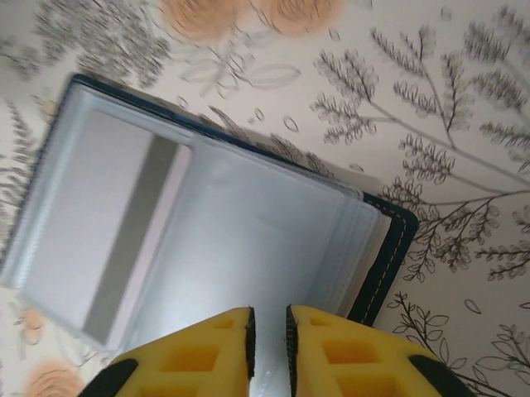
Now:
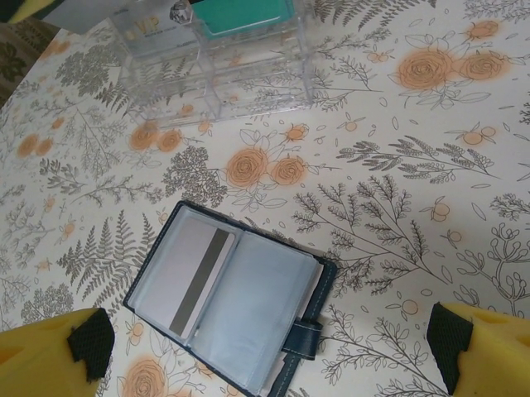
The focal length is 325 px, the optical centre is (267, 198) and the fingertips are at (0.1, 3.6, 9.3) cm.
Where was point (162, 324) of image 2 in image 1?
[70, 321]
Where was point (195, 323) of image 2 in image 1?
[129, 321]
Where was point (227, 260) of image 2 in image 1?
[180, 200]
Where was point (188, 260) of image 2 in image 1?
[102, 200]
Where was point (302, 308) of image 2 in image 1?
[345, 306]
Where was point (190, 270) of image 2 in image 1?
[109, 218]
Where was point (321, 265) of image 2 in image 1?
[386, 217]
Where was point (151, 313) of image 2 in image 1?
[46, 300]
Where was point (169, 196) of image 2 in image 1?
[53, 64]
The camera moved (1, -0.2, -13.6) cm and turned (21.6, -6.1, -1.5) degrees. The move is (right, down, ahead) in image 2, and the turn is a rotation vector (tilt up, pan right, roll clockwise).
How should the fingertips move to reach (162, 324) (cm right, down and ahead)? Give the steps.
Same point in image 1: (70, 321)
Lens distortion: small
With the camera's turn undone = (70, 321) rotated by (-21.6, 6.1, 1.5) degrees = (68, 472)
Shift in y = 472 - 324 = 148 px
Pixels from centre = 472 - 198 = 274 px
Depth = (focal length × move down - pixels from centre × move ahead) / shift = (325 × (-0.2) - 274 × (-13.6)) / 148 = (-65 - (-3726.4)) / 148 = 3661.4 / 148 = 24.7 cm
Right of the camera = (x - centre x) × depth / focal length = (162 - 267) × 24.7 / 325 = -8.0 cm
Down from the camera = (y - centre y) × depth / focal length = (324 - 198) × 24.7 / 325 = 9.6 cm
From the fingertips = (right, down, depth) - fingertips = (-8.0, 9.6, 24.7) - (0.1, 3.6, 9.3) = (-8.1, 6.0, 15.4) cm
Between the fingers? no
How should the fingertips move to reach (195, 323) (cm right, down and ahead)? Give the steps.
Same point in image 1: (129, 321)
Lens distortion: small
With the camera's turn undone = (129, 321) rotated by (-21.6, 6.1, 1.5) degrees = (134, 479)
Shift in y = 479 - 323 = 156 px
Pixels from centre = 479 - 198 = 281 px
Depth = (focal length × move down - pixels from centre × move ahead) / shift = (325 × (-0.2) - 281 × (-13.6)) / 156 = (-65 - (-3821.6)) / 156 = 3756.6 / 156 = 24.1 cm
Right of the camera = (x - centre x) × depth / focal length = (195 - 267) × 24.1 / 325 = -5.3 cm
Down from the camera = (y - centre y) × depth / focal length = (323 - 198) × 24.1 / 325 = 9.3 cm
From the fingertips = (right, down, depth) - fingertips = (-5.3, 9.3, 24.1) - (0.1, 3.6, 9.3) = (-5.4, 5.7, 14.8) cm
Between the fingers? no
